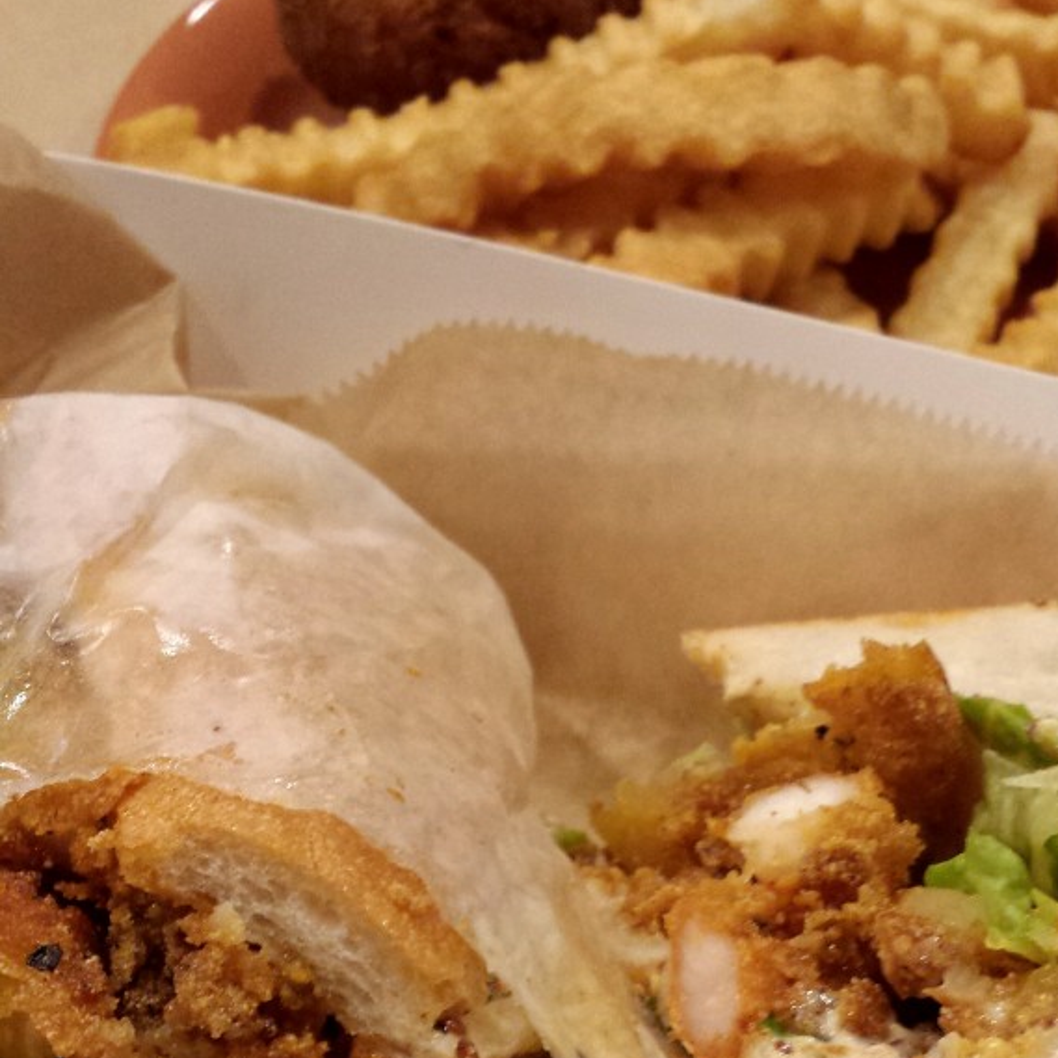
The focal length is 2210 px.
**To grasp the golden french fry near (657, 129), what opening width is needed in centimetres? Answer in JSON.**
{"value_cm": 1.2}

